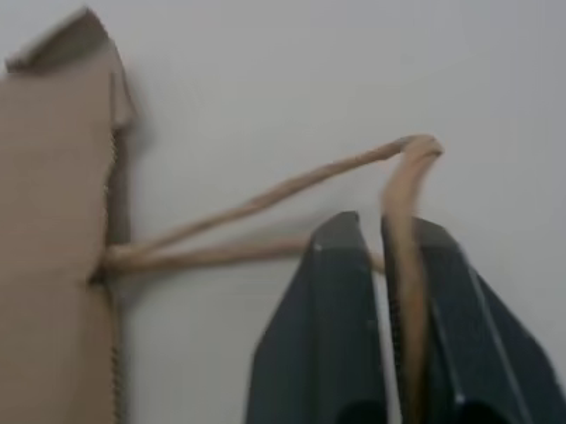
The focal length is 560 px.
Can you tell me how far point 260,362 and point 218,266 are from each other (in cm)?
5.2

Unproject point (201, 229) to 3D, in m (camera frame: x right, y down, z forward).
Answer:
(-0.017, 0.004, 0.117)

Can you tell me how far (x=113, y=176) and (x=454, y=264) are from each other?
0.302 ft

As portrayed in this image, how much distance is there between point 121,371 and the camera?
111mm

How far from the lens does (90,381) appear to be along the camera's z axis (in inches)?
4.27

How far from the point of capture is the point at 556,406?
0.059 metres

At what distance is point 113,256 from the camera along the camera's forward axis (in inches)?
4.78

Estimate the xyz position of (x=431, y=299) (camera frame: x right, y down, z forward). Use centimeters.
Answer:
(1.8, 1.1, 6.7)

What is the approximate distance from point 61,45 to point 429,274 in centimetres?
13.4

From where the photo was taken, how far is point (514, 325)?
0.066 metres

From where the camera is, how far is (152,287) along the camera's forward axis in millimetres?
118

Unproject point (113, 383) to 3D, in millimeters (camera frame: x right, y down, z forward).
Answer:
(-32, 32, 107)

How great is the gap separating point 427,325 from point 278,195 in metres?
0.055

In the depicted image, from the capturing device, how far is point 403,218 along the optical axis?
3.19 inches

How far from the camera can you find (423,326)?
0.066m

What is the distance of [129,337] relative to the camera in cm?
11.4
